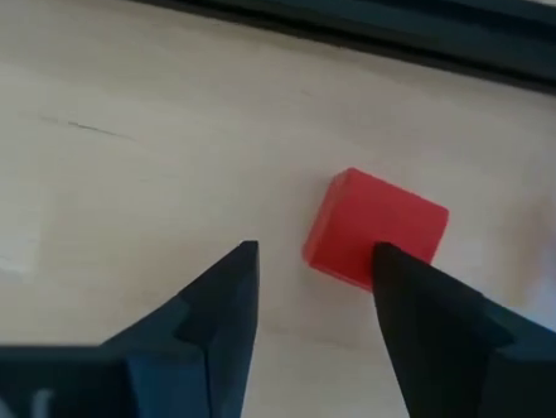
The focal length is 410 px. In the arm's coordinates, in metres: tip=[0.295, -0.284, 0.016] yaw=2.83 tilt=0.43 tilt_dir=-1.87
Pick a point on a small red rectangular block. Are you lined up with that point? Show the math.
Small red rectangular block: at (373, 214)
Spot straight below the gripper: (315, 256)
Offset right in the image ~ 0.016 m
Offset up in the image ~ 0.012 m
Image right, in the arm's axes = (cos(yaw), sin(yaw)) = (cos(2.83), sin(2.83)) = (-0.952, 0.307)
Image up, in the arm's axes = (-sin(yaw), cos(yaw)) = (-0.307, -0.952)
Move = offset right * image right + offset up * image up = 0.016 * (-0.952, 0.307) + 0.012 * (-0.307, -0.952) = (-0.019, -0.007) m
Goal = tip + move = (0.295, -0.284) + (-0.019, -0.007) = (0.276, -0.291) m
Length of the move = sqrt((-0.019)**2 + (-0.007)**2) = 0.02025 m
Lined up (within 0.02 m)? 0.02025 >= 0.02, so no
